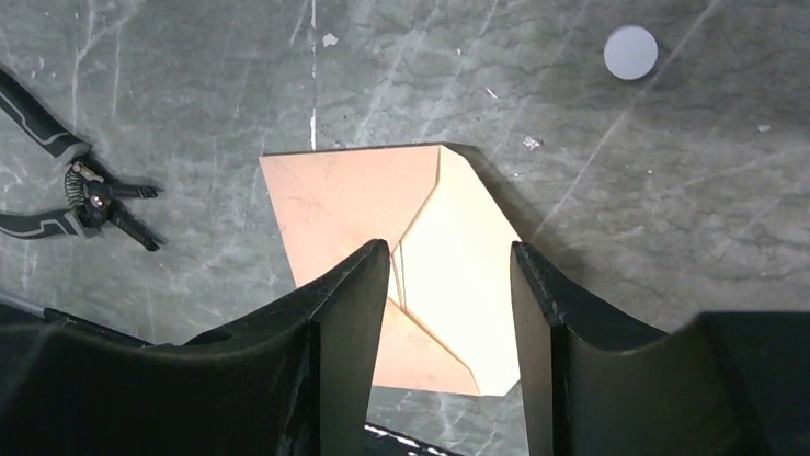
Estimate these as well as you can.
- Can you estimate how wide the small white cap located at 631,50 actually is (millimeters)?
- About 19 millimeters.
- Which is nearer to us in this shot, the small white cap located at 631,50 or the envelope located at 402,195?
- The small white cap.
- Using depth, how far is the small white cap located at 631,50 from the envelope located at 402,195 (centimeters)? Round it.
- About 13 centimeters.
